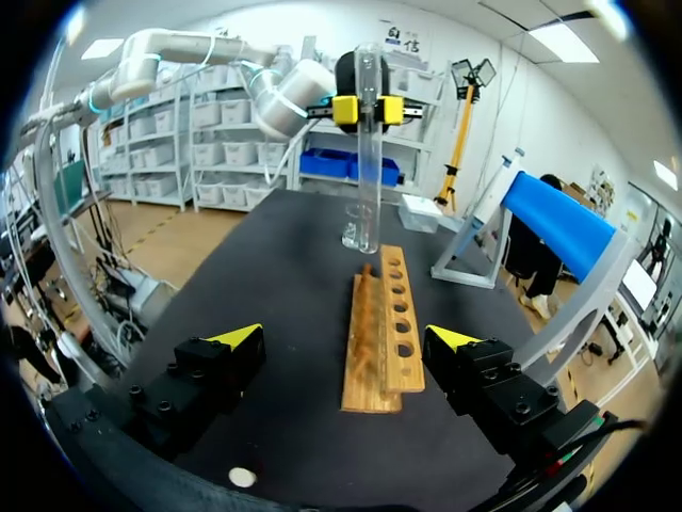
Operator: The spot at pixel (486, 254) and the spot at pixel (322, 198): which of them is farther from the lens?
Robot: spot at pixel (486, 254)
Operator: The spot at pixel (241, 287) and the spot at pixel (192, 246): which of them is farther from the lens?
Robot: spot at pixel (192, 246)
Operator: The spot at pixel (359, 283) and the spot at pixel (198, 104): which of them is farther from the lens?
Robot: spot at pixel (198, 104)
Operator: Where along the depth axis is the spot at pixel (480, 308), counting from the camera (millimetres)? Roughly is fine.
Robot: 380
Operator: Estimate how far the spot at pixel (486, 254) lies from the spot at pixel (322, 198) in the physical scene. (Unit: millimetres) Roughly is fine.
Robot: 2247
